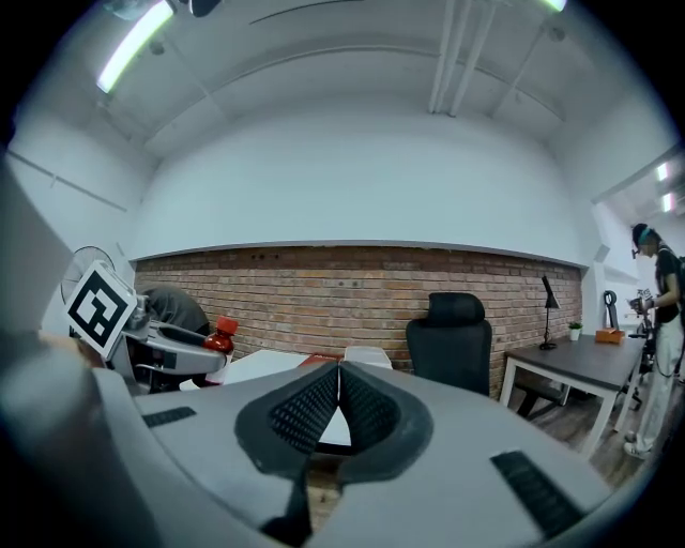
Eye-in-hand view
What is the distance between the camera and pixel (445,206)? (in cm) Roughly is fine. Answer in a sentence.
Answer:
From where the picture was taken, pixel (445,206) is about 79 cm away.
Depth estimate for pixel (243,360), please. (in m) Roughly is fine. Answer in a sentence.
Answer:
Measured from the camera, pixel (243,360) is 0.72 m away.
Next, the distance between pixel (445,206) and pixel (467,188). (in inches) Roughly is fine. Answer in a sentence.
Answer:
Pixel (445,206) and pixel (467,188) are 9 in apart.
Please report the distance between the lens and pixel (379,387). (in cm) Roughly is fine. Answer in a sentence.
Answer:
Pixel (379,387) is at a depth of 7 cm.
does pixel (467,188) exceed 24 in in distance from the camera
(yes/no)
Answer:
Yes.
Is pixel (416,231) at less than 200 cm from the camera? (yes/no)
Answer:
Yes.
